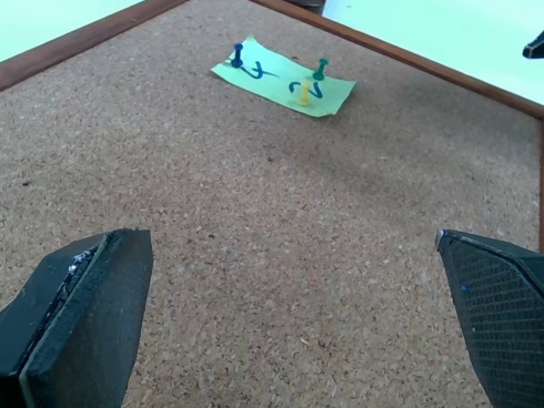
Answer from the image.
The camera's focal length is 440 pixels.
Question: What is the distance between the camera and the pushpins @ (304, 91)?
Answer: 26.3 centimeters from the camera.

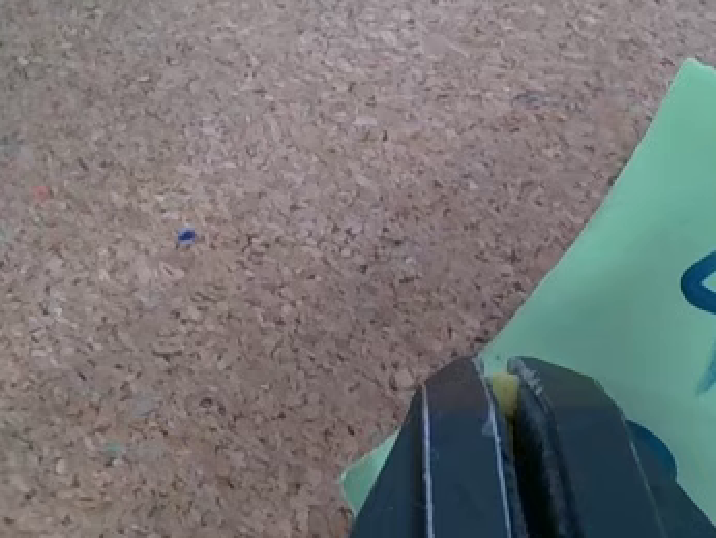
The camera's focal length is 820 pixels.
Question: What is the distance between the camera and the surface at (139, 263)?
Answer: 12.8 centimeters from the camera.

